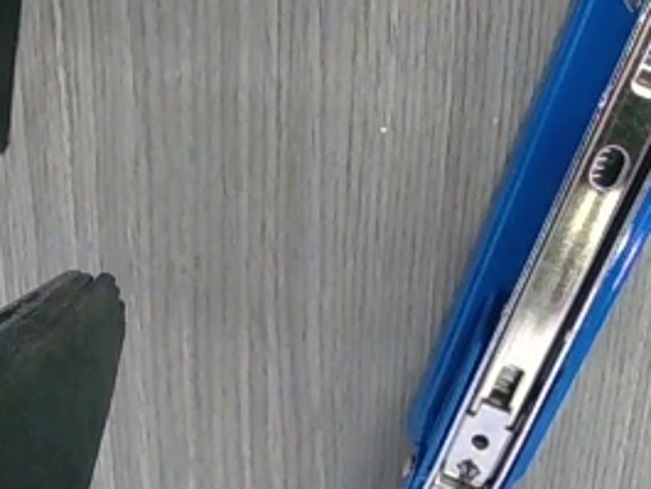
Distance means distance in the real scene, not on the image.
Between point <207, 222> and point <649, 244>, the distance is 0.11 m.
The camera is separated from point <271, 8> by 0.22 m.
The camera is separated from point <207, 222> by 0.24 m.
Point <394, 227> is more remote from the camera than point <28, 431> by 0.11 m.
